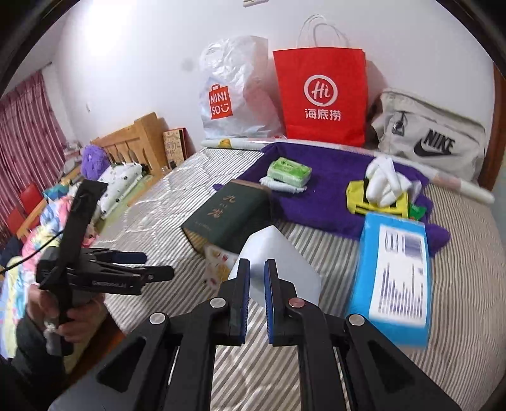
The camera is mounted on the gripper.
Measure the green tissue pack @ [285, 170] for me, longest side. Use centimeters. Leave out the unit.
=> 7.9
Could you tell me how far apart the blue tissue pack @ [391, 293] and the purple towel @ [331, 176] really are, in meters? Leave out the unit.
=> 0.286
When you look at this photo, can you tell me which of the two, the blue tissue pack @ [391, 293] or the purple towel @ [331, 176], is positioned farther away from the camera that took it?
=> purple towel
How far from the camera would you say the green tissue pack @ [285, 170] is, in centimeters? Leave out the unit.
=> 35.3
